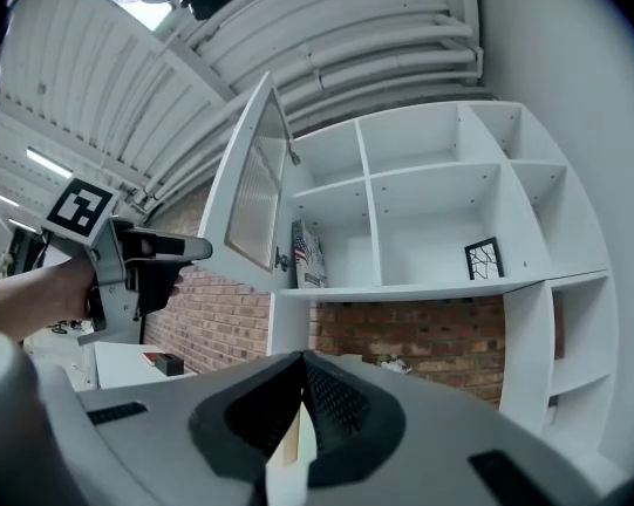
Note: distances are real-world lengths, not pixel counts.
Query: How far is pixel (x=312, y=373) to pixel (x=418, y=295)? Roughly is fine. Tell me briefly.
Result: Around 440 millimetres, point to point.
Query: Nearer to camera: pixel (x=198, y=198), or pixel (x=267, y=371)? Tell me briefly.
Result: Pixel (x=267, y=371) is closer.
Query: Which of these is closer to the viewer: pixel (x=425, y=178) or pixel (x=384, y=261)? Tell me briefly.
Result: Pixel (x=425, y=178) is closest.
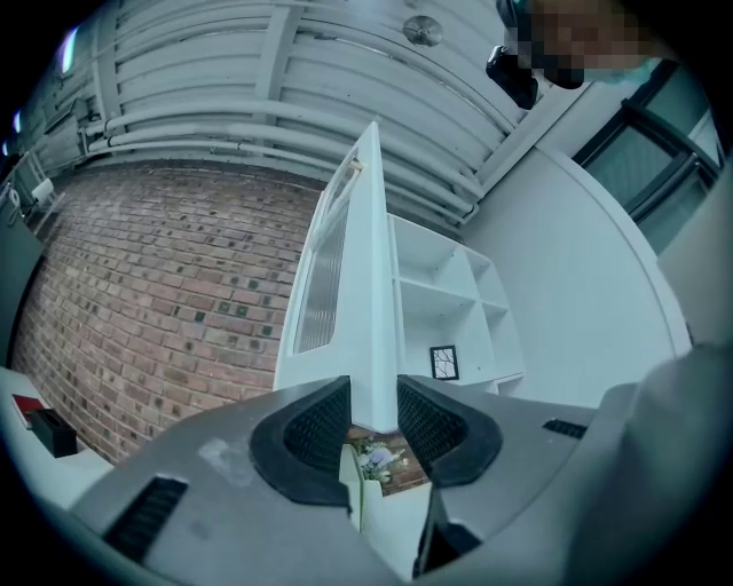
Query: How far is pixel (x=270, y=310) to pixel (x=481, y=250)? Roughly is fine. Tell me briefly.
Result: Around 1606 millimetres, point to point.
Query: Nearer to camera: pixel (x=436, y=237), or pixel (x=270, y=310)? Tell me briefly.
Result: Pixel (x=270, y=310) is closer.
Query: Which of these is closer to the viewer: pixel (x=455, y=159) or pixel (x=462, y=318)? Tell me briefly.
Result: Pixel (x=462, y=318) is closest.
